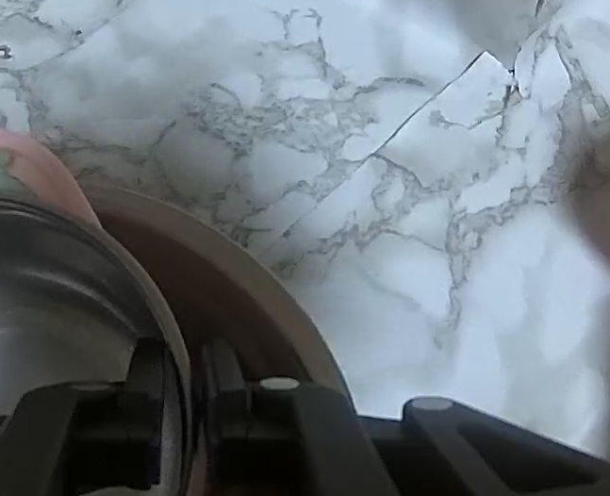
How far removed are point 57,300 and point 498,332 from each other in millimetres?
151

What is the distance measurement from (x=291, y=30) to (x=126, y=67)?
0.07 m

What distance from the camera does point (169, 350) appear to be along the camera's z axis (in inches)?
5.10

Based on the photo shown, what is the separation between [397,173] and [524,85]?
0.07 meters

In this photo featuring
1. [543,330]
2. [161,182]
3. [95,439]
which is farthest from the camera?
[161,182]

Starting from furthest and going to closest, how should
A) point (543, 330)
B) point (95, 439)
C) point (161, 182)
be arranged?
point (161, 182), point (543, 330), point (95, 439)

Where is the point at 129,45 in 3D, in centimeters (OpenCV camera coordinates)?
(-7.7, -9.1, 30.0)

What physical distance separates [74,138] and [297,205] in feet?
0.32

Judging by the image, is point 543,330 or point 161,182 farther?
point 161,182

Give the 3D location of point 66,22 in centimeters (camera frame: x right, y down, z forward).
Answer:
(-11.1, -10.6, 30.7)

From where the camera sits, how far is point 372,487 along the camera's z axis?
0.07m

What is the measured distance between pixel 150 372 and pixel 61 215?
4.9 centimetres

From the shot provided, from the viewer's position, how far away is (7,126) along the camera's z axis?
10.96 inches

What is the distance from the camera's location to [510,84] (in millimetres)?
289

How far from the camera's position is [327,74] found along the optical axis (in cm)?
29.3

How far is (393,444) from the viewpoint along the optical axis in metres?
0.09

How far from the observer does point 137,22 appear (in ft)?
1.01

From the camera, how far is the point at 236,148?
275mm

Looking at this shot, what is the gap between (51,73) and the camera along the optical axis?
292mm

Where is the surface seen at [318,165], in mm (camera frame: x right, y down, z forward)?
(5, -32, 271)

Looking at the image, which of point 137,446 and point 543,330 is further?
point 543,330

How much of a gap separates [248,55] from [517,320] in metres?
0.16

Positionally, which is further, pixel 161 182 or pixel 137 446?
pixel 161 182
